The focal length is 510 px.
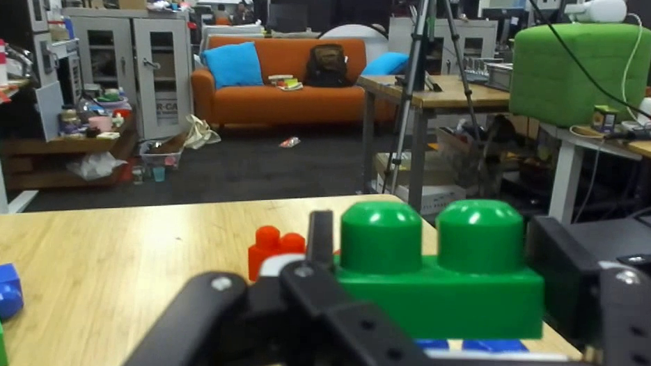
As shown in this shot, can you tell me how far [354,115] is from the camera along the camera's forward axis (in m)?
4.561

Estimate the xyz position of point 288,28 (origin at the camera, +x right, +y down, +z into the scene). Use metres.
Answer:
(-0.381, -1.605, 5.313)

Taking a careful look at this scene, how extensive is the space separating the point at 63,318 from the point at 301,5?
17.101 feet

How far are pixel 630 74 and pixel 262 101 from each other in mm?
3104

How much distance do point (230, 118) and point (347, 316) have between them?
4538 mm

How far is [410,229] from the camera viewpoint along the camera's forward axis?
154 millimetres

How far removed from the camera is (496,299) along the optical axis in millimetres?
148

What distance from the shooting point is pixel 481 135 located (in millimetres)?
3097

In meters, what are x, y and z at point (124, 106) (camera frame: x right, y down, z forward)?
(-1.475, -0.561, 3.806)

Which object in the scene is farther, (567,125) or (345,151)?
(345,151)

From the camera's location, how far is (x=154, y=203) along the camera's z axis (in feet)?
10.554

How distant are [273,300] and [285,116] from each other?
445.4 cm

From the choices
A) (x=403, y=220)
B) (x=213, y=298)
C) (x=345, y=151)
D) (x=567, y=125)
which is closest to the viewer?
(x=213, y=298)

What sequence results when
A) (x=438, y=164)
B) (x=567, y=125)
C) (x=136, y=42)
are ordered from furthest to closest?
(x=136, y=42) → (x=438, y=164) → (x=567, y=125)

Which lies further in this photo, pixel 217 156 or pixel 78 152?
pixel 217 156

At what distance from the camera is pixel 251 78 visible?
4619 mm

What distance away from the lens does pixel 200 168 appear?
3.941 metres

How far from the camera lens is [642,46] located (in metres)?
1.860

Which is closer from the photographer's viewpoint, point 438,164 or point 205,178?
point 438,164

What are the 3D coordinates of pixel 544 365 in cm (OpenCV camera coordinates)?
(4.0, 3.4, 9.3)

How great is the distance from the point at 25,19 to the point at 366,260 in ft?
10.232

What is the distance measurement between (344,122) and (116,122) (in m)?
2.000

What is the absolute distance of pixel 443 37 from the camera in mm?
3659
